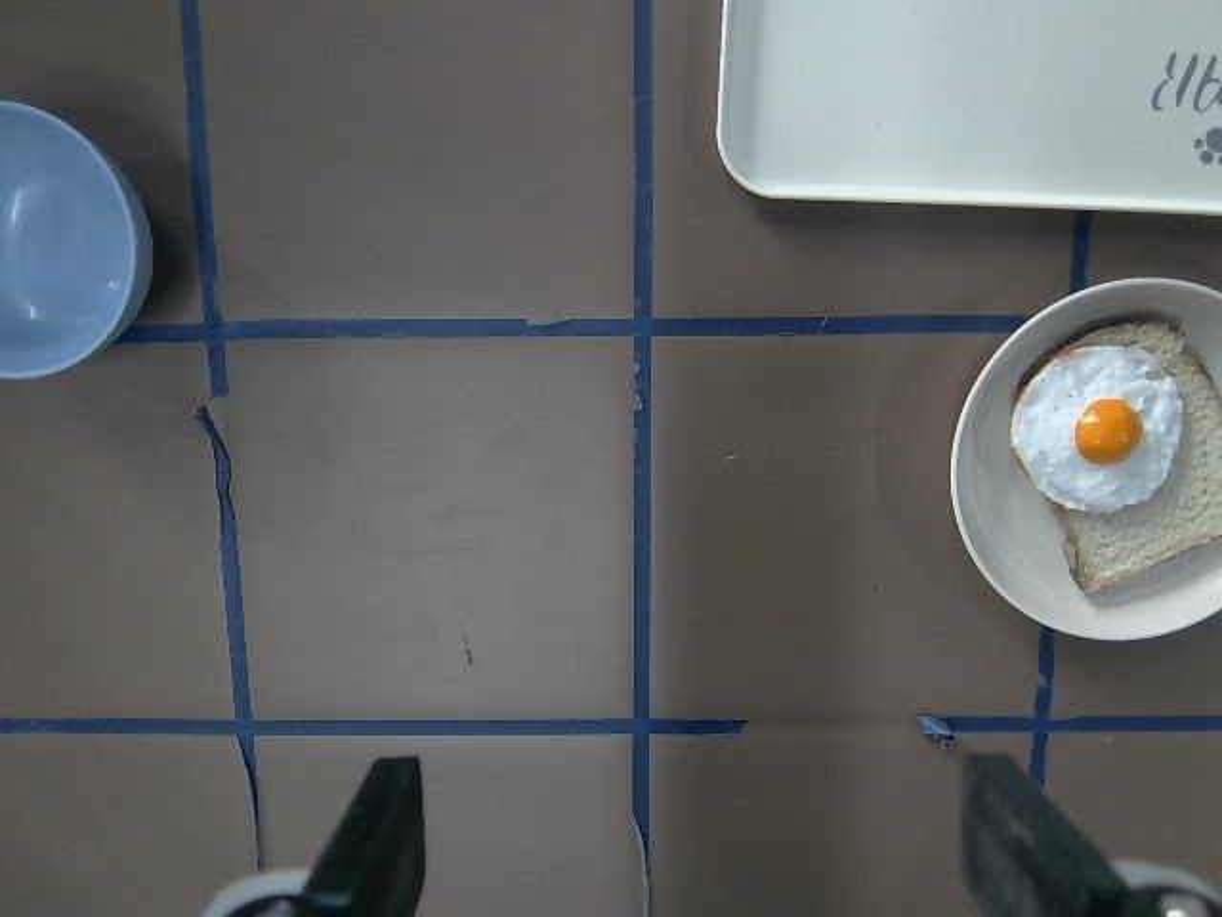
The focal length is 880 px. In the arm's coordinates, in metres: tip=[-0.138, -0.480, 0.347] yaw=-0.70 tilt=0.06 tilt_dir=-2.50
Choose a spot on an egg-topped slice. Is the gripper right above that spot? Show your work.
Egg-topped slice: at (1096, 425)
Where the gripper would land: (646, 464)
Offset right in the image ≈ 0.238 m
Offset up in the image ≈ 0.024 m
Image right, in the arm's axes = (cos(yaw), sin(yaw)) = (cos(-0.70), sin(-0.70)) = (0.765, -0.644)
Image up, in the arm's axes = (-sin(yaw), cos(yaw)) = (0.644, 0.765)
Move = offset right · image right + offset up · image up = 0.238 · (0.765, -0.644) + 0.024 · (0.644, 0.765) = (0.198, -0.135) m
New position = tip + move = (-0.138, -0.480) + (0.198, -0.135) = (0.060, -0.615) m
Distance to move = √(0.198² + (-0.135)²) = 0.240 m
Lined up (within 0.02 m)? 0.240 ≥ 0.02, so no
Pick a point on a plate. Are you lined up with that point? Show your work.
Plate: at (1007, 524)
Where the gripper would land: (646, 464)
Offset right in the image ≈ 0.205 m
Offset up in the image ≈ -0.035 m
Image right, in the arm's axes = (cos(yaw), sin(yaw)) = (cos(-0.70), sin(-0.70)) = (0.765, -0.644)
Image up, in the arm's axes = (-sin(yaw), cos(yaw)) = (0.644, 0.765)
Move = offset right · image right + offset up · image up = 0.205 · (0.765, -0.644) + (-0.035) · (0.644, 0.765) = (0.134, -0.159) m
New position = tip + move = (-0.138, -0.480) + (0.134, -0.159) = (-0.004, -0.639) m
Distance to move = √(0.134² + (-0.159)²) = 0.208 m
Lined up (within 0.02 m)? 0.208 ≥ 0.02, so no
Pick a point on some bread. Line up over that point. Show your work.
Bread: at (1110, 545)
Where the gripper would land: (646, 464)
Offset right in the image ≈ 0.259 m
Offset up in the image ≈ -0.046 m
Image right, in the arm's axes = (cos(yaw), sin(yaw)) = (cos(-0.70), sin(-0.70)) = (0.765, -0.644)
Image up, in the arm's axes = (-sin(yaw), cos(yaw)) = (0.644, 0.765)
Move = offset right · image right + offset up · image up = 0.259 · (0.765, -0.644) + (-0.046) · (0.644, 0.765) = (0.169, -0.202) m
New position = tip + move = (-0.138, -0.480) + (0.169, -0.202) = (0.031, -0.682) m
Distance to move = √(0.169² + (-0.202)²) = 0.263 m
Already lined up (within 0.02 m)? 0.263 ≥ 0.02, so no
